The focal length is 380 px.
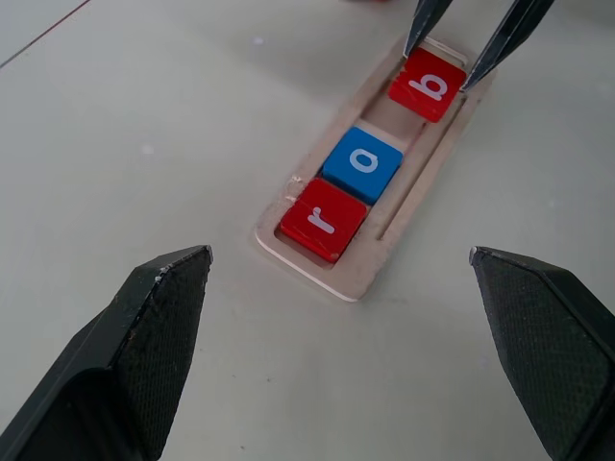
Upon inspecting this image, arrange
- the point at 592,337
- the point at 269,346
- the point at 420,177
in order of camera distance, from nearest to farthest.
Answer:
the point at 592,337
the point at 269,346
the point at 420,177

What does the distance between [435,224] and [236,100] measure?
119 mm

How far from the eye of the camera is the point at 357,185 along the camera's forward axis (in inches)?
7.04

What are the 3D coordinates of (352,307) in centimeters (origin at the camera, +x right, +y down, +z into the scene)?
(2.0, 3.3, 16.7)

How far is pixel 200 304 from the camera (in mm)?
95

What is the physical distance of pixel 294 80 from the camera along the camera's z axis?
203mm

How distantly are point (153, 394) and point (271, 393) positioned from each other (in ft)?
0.304

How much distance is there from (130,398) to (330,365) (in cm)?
10.9

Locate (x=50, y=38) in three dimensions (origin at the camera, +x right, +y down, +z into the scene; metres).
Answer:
(-0.137, -0.105, 0.202)

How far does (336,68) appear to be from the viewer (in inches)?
8.19

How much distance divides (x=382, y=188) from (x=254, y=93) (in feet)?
0.277

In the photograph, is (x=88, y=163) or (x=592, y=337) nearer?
(x=592, y=337)

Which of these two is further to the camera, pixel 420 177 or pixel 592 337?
pixel 420 177

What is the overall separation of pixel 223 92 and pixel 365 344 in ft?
0.472

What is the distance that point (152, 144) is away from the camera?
0.600 ft

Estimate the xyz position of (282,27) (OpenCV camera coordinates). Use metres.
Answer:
(-0.013, -0.119, 0.217)

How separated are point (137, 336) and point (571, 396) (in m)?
0.075

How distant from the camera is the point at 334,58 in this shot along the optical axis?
8.30 inches

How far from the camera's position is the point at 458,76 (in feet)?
0.662

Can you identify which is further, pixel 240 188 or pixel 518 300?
pixel 240 188

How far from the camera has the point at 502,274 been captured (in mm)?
88

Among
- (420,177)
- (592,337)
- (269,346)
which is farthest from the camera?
(420,177)

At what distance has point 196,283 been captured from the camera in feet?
0.302
